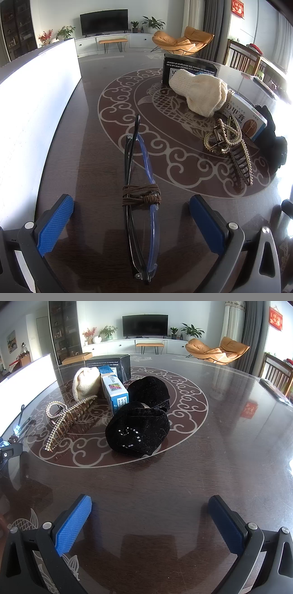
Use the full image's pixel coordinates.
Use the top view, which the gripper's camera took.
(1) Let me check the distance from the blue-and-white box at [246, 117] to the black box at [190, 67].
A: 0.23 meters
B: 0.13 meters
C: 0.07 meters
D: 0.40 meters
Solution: B: 0.13 meters
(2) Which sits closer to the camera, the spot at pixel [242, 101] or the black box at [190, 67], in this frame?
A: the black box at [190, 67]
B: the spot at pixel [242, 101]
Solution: B: the spot at pixel [242, 101]
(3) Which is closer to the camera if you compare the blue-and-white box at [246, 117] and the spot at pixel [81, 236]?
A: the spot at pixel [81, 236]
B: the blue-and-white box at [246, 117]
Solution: A: the spot at pixel [81, 236]
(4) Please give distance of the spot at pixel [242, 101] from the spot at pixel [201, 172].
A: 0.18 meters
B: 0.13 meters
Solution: B: 0.13 meters
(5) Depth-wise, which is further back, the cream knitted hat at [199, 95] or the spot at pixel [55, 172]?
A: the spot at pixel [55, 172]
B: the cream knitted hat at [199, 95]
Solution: B: the cream knitted hat at [199, 95]
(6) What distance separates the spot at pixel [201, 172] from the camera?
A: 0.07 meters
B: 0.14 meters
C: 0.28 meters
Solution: B: 0.14 meters
